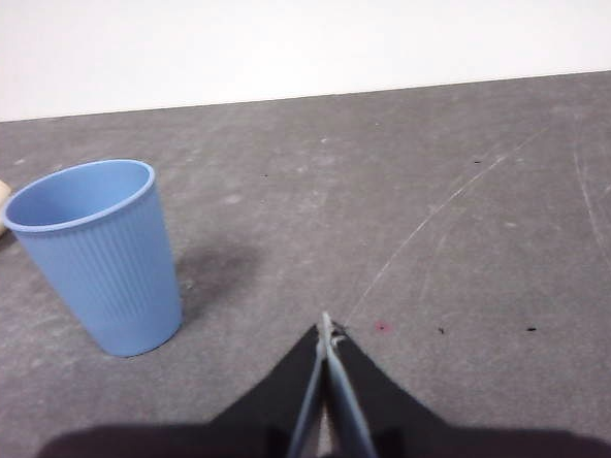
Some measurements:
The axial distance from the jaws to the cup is 4.5 inches.
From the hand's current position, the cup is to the left.
